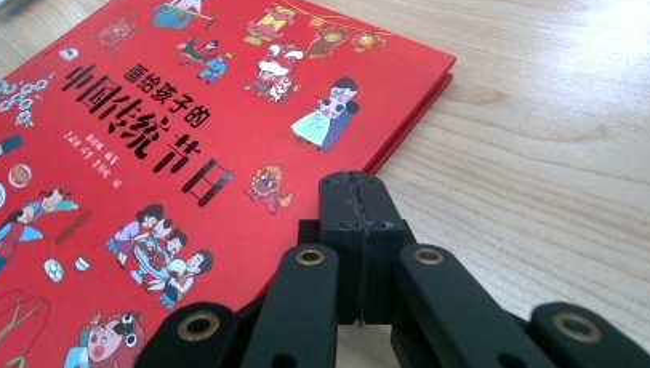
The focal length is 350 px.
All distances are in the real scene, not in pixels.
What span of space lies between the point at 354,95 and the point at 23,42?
21.1 cm

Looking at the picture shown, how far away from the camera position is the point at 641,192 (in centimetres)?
10.5

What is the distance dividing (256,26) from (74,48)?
3.73 inches

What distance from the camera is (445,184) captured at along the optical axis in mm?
117

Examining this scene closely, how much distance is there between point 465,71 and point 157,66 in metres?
0.130

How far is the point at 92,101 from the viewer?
0.477ft

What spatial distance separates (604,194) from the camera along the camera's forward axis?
10.6cm

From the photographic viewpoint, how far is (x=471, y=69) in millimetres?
137

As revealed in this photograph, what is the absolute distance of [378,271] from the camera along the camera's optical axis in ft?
0.239

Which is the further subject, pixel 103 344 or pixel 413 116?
pixel 413 116

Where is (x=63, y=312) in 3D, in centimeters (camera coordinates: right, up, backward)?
(-7.0, -3.4, -9.1)

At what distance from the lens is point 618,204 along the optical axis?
0.342 ft

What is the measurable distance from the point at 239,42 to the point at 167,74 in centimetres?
3.4

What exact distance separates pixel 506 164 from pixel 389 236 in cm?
6.7

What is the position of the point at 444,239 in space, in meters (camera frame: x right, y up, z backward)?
(0.037, -0.017, -0.108)

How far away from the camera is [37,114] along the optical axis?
0.147 meters

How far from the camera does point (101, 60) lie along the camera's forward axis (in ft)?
0.531

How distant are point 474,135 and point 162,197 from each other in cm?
10.6

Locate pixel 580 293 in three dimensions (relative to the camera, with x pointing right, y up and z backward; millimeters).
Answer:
(69, -30, -95)

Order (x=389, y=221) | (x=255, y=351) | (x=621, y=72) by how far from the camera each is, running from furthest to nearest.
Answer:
(x=621, y=72) → (x=389, y=221) → (x=255, y=351)

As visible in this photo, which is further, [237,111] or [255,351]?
[237,111]

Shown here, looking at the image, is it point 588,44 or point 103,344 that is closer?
point 103,344

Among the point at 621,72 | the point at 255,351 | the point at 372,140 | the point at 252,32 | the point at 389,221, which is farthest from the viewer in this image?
the point at 252,32
